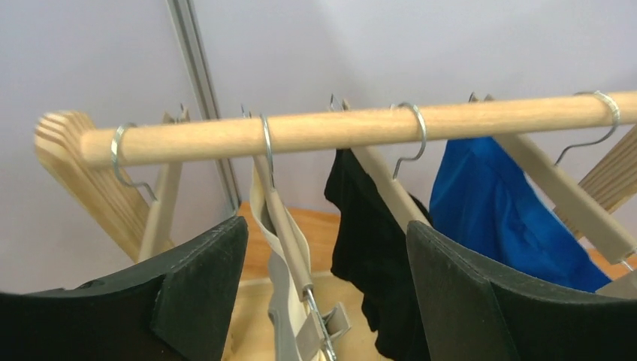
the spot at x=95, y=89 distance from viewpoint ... 0.417m
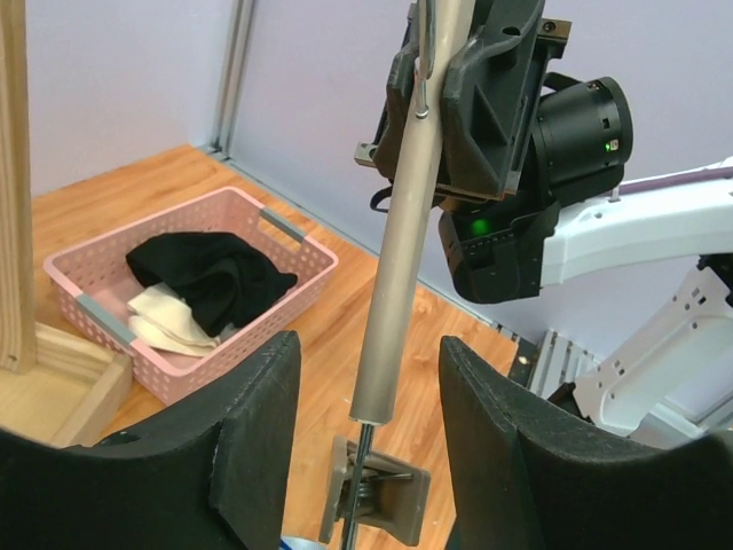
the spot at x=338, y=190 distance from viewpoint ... 0.947m
